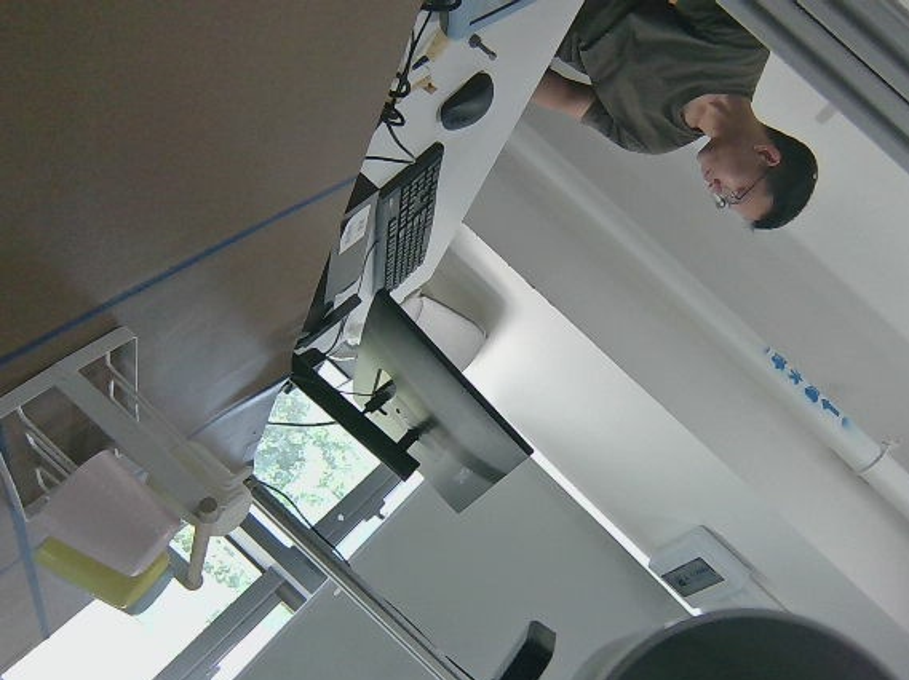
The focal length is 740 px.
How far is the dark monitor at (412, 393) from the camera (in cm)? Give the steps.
Actual span ≈ 30.6 cm
Edge pixels: (361, 338), (494, 480)
Span in the image = √((494 − 361)² + (480 − 338)²) = 195 px
Distance = focal length × actual span / span in the image = 740 × 30.6 / 195 = 116.1 cm
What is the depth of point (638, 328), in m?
2.483
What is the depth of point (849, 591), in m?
2.383
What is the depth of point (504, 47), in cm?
111.9
